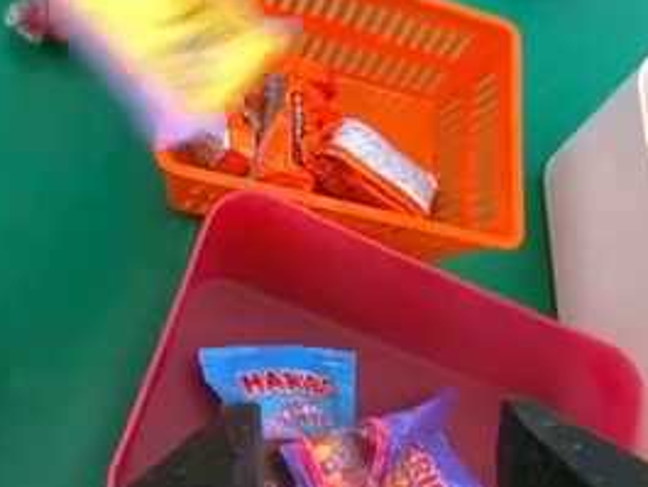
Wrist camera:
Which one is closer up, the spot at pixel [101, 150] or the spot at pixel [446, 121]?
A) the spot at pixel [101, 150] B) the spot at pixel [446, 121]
A

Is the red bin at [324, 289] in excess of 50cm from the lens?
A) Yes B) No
B

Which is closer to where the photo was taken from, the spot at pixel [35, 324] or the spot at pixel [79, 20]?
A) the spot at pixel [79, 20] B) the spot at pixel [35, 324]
A

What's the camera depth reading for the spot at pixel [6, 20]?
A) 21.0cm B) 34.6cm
B

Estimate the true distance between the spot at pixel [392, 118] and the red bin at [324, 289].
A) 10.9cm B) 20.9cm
A

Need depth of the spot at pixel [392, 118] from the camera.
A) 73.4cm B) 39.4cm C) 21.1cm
B

